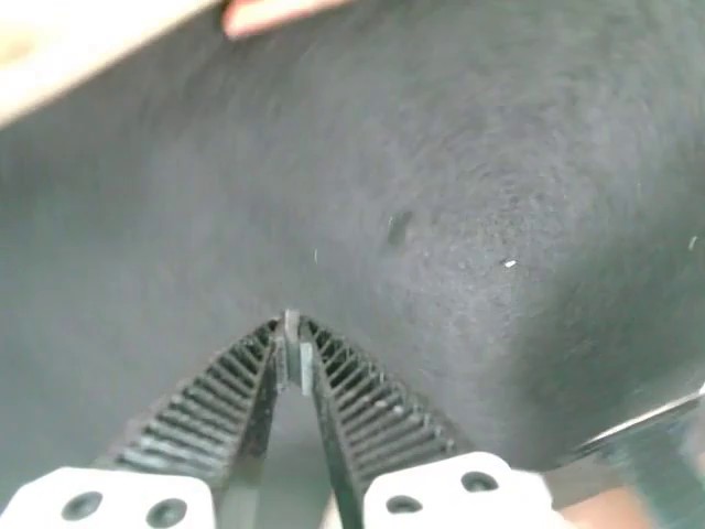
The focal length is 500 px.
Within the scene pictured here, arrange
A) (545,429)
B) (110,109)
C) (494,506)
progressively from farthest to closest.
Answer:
(545,429) → (110,109) → (494,506)

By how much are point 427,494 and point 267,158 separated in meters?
0.14

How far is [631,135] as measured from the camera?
0.19m

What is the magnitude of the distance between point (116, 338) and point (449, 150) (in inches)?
6.30

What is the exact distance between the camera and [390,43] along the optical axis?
173mm

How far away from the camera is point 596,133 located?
0.19 metres

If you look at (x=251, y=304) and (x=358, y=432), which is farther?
(x=251, y=304)

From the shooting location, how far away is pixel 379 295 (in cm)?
21.3

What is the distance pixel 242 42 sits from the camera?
170 millimetres

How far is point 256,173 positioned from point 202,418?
11.6 centimetres

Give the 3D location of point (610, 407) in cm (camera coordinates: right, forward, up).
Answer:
(12.8, 25.0, -7.2)

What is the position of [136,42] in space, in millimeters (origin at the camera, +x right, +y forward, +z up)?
(-73, 166, 74)

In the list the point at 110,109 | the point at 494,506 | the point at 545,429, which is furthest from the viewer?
the point at 545,429

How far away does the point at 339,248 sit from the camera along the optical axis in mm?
202

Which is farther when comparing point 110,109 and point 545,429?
point 545,429

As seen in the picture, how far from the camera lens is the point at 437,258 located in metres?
0.21

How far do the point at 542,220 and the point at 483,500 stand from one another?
15.0cm

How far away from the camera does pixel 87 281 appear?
0.20 meters

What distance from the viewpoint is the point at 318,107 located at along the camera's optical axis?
180 millimetres

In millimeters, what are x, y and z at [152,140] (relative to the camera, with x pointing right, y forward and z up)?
(-73, 182, 45)

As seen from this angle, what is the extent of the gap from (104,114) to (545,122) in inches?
6.31

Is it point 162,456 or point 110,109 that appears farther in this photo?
point 110,109

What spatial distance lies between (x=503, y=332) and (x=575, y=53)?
117 mm
